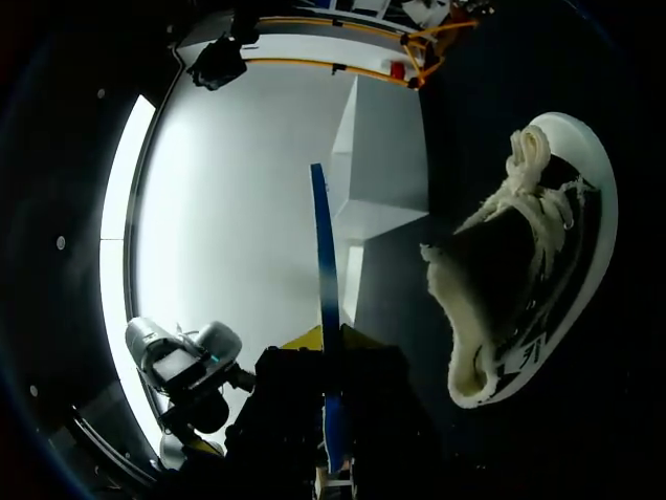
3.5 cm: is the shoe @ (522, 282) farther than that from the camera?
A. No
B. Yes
B
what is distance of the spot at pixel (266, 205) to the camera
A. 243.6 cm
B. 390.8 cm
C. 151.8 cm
C
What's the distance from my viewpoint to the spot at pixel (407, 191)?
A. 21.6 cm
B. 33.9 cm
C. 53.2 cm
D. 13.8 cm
B
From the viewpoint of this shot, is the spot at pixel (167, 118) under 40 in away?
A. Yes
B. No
B
